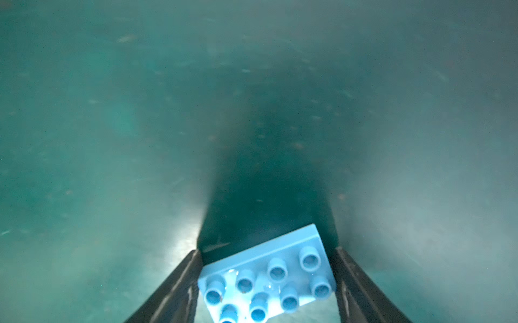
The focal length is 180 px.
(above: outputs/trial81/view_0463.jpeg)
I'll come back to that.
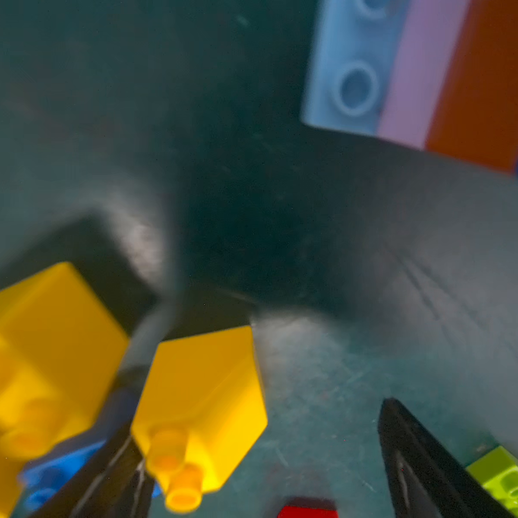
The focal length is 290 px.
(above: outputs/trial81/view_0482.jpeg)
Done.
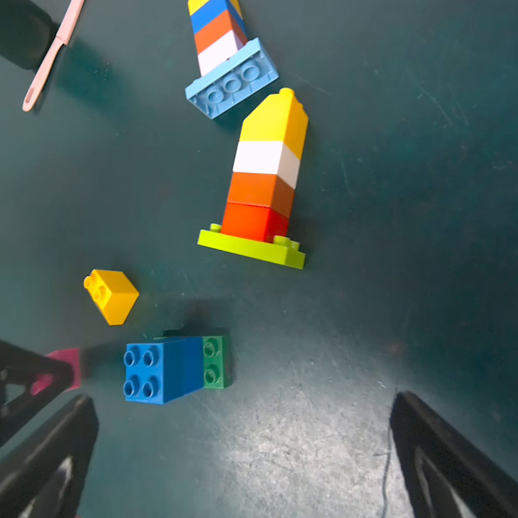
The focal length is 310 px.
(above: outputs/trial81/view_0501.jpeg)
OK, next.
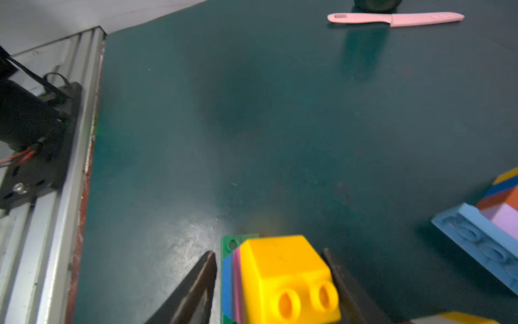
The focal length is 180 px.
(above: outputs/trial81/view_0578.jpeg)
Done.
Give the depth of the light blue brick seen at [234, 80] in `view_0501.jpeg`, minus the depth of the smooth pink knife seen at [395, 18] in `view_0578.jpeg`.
-77 millimeters.
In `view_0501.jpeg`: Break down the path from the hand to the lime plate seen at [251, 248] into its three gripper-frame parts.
8 millimeters right; 2 millimeters up; 100 millimeters forward.
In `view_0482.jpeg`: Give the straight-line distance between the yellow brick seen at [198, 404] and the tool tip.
34 millimeters.
